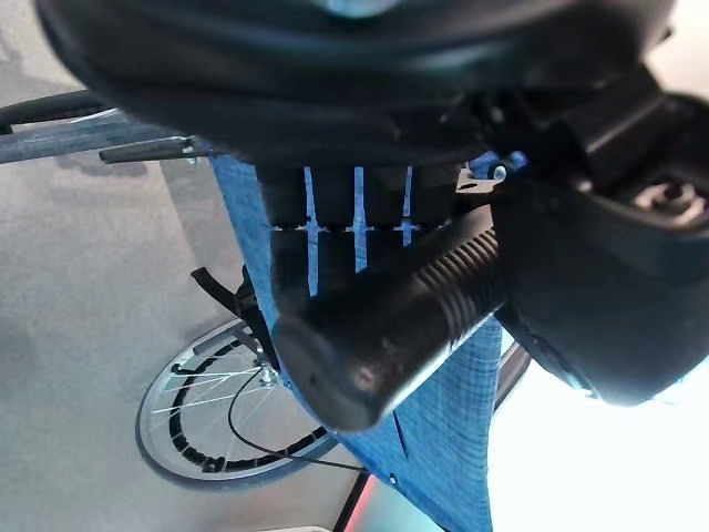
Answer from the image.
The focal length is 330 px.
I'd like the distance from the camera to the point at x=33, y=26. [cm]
56.1

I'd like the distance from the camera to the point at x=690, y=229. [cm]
5.2

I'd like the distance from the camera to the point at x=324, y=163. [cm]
7.9

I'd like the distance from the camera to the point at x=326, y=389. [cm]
7.1

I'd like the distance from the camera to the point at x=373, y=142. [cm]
6.6

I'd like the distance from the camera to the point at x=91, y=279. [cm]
70.5

